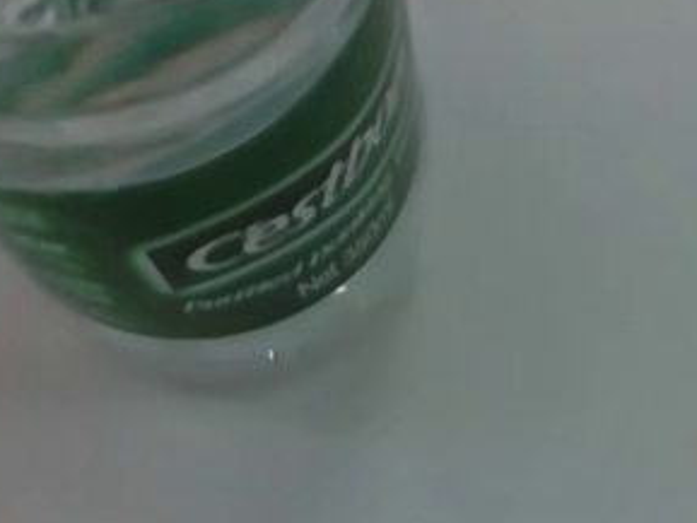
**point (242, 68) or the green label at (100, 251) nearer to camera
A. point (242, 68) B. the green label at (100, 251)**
A. point (242, 68)

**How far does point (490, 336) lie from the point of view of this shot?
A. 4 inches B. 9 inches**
B. 9 inches

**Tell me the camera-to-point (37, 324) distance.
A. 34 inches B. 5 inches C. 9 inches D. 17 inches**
C. 9 inches

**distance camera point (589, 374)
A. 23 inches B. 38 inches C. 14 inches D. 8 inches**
D. 8 inches

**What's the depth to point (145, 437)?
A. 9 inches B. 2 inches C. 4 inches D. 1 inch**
A. 9 inches

